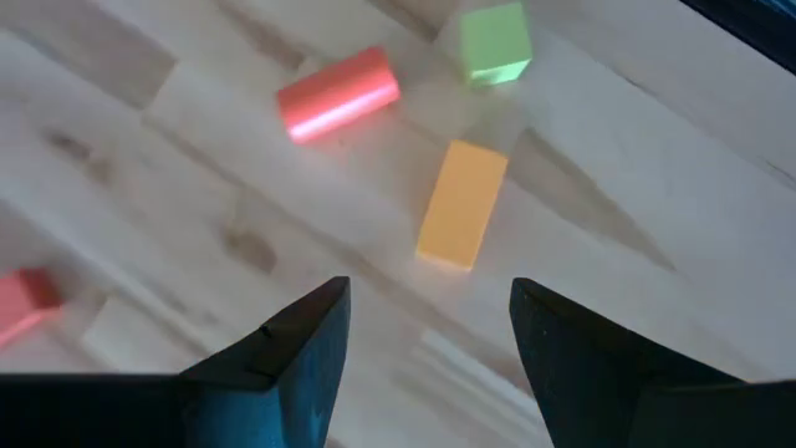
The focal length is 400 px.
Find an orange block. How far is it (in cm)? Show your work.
Pixel: (474, 166)
Edges: (443, 259), (481, 147)
Span in pixels = sqrt((481 - 443)^2 + (259 - 147)^2) = 118 px
Real span: about 5.9 cm
Depth = focal length * real span / span in pixels = 400 * 5.9 / 118 = 20.0 cm
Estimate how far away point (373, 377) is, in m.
0.23
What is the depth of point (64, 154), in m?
0.24
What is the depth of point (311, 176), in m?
0.23
